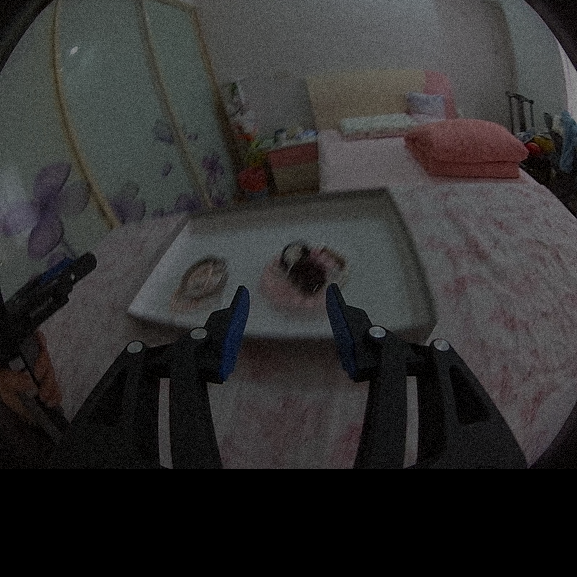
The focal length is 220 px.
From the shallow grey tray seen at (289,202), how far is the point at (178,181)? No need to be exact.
approximately 1.4 meters
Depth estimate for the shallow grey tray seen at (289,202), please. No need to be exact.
approximately 0.3 meters
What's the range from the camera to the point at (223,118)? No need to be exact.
approximately 2.0 meters
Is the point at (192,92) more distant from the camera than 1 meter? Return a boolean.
true
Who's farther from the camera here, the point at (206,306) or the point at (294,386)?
the point at (206,306)
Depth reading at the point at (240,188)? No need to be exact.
approximately 2.3 meters
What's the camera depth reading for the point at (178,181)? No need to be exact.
approximately 1.4 meters
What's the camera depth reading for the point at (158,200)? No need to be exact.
approximately 1.2 meters
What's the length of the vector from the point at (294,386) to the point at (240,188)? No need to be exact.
approximately 2.3 meters
